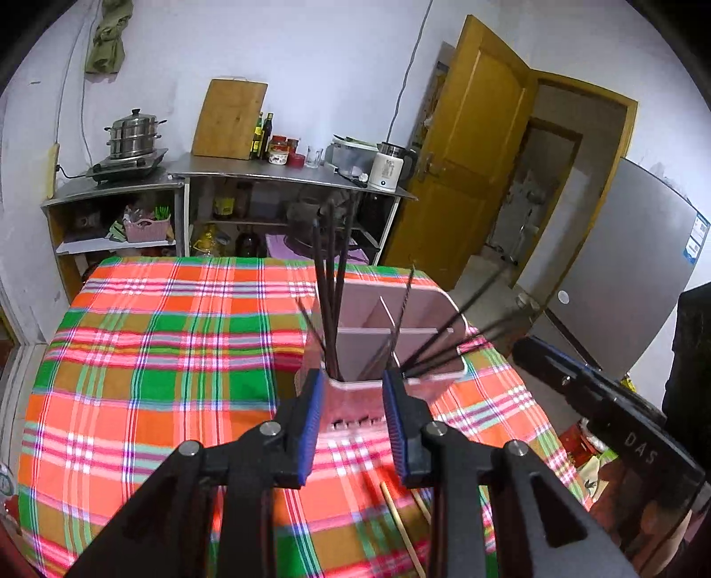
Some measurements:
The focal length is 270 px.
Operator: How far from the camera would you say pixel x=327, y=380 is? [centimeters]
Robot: 20.1 cm.
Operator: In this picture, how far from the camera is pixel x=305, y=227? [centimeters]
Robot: 144.8 cm.
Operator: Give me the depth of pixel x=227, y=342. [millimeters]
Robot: 321 mm.
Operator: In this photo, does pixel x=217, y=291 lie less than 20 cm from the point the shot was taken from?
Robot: Nope.
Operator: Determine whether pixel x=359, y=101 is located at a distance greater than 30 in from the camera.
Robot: Yep.
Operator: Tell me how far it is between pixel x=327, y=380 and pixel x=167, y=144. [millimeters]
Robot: 1536 mm.
